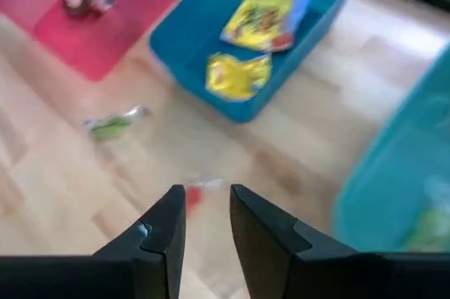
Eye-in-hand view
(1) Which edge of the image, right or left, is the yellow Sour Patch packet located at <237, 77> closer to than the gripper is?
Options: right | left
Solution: right
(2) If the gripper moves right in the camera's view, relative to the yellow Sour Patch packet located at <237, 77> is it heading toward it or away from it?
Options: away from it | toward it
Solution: toward it
